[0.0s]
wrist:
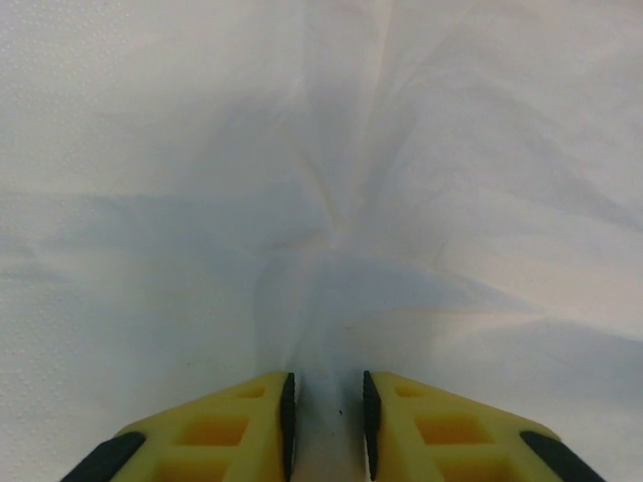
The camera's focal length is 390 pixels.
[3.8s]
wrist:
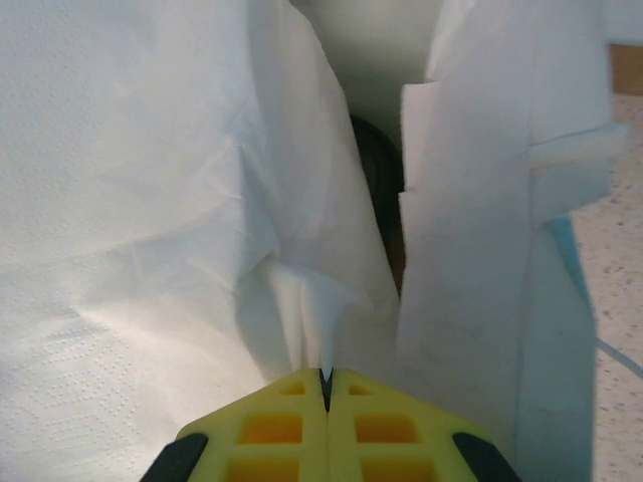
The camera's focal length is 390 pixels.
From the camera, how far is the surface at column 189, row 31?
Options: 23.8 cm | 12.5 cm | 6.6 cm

12.5 cm

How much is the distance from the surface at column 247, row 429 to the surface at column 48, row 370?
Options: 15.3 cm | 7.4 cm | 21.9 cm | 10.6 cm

7.4 cm

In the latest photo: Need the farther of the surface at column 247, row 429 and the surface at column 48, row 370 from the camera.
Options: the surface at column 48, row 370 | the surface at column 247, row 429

the surface at column 48, row 370

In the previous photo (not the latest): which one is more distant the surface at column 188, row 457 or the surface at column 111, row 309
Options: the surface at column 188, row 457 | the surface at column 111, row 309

the surface at column 111, row 309

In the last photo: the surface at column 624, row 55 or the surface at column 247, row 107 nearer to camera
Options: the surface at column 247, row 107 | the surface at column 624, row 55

the surface at column 247, row 107

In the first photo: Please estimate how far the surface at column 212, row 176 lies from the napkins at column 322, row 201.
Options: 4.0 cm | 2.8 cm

2.8 cm

